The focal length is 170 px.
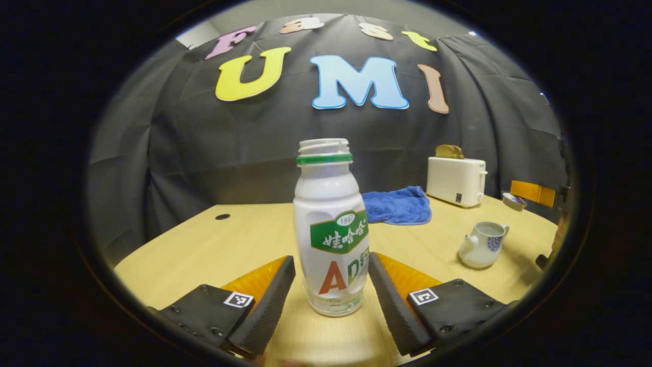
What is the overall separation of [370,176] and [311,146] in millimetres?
532

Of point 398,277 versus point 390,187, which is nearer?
point 398,277

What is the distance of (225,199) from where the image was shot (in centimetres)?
62.8

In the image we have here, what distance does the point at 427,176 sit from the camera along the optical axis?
575 millimetres

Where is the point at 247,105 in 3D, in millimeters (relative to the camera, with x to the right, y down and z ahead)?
(-332, -389, 544)

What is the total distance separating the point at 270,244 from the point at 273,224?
12.8 centimetres

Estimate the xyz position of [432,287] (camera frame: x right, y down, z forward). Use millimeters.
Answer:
(68, 74, 68)

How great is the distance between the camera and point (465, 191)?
374 mm

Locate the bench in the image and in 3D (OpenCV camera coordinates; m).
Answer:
(204,250), at (-0.300, 0.176, 0.286)

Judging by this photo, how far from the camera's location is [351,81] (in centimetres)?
53.2

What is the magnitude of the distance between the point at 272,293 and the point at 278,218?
0.425m

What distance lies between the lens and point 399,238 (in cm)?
31.5

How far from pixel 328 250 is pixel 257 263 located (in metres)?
0.239

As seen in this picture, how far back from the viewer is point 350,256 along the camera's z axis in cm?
10.8

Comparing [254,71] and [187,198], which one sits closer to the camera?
[254,71]

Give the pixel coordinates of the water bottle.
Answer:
[331,230]

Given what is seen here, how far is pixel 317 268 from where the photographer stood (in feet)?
0.361

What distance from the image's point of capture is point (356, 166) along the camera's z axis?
599 mm

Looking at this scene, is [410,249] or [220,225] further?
[220,225]
